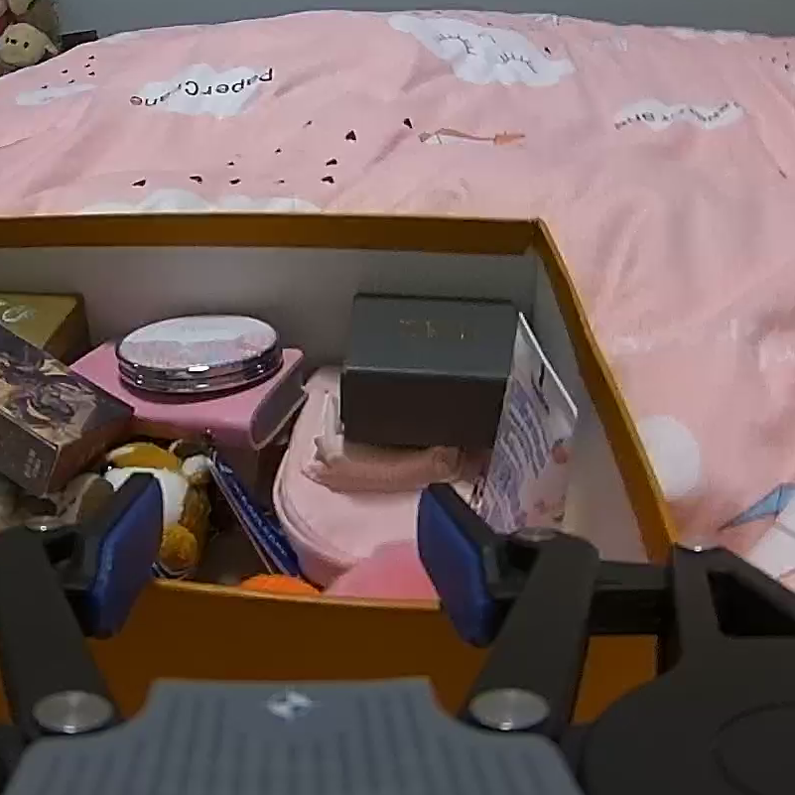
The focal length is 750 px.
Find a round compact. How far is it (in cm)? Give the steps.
Pixel: (197, 353)
Edges: (117, 363), (281, 348)
Size in the image = √((281 − 117)² + (363 − 348)²) = 165 px
Physical size ≈ 6.6 cm
Distance from the camera = focal length × physical size / size in the image = 750 × 6.6 / 165 = 30.0 cm
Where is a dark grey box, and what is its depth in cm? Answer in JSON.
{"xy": [430, 368], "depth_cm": 27.1}
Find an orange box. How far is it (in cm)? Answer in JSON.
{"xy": [246, 229], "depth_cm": 32.3}
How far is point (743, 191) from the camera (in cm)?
43.8
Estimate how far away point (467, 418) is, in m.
0.269
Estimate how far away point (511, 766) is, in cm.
4.6
